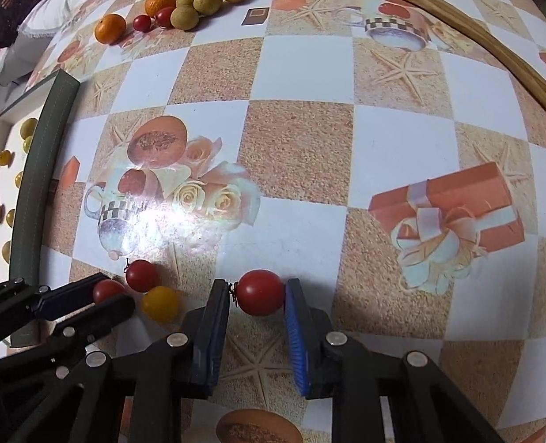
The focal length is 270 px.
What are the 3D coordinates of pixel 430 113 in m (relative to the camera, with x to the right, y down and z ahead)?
(0.097, -0.065, 0.137)

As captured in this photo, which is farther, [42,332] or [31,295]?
[42,332]

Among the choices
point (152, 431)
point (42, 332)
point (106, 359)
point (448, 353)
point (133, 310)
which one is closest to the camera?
point (152, 431)

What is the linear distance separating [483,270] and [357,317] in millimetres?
78

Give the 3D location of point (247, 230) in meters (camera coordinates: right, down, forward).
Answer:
(-0.014, 0.005, 0.148)

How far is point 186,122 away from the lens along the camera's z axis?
0.562 feet

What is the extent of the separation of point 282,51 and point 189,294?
0.174m

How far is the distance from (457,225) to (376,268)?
2.09 inches

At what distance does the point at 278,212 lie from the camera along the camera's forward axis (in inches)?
5.76

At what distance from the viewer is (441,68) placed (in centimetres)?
13.9

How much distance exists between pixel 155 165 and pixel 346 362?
16.5cm

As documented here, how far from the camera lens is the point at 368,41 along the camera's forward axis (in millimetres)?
154

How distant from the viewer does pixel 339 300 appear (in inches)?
5.18

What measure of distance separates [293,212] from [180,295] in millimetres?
82

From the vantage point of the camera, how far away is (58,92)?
193 millimetres

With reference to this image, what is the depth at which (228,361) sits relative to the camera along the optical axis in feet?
0.449

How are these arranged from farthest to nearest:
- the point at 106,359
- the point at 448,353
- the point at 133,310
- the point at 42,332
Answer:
the point at 42,332 > the point at 133,310 > the point at 448,353 > the point at 106,359

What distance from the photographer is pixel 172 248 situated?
156 mm

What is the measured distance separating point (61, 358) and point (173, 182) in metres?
0.125

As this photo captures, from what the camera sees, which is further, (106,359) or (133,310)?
(133,310)

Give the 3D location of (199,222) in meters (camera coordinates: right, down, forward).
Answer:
(-0.043, 0.000, 0.155)

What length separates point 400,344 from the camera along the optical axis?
0.120 meters
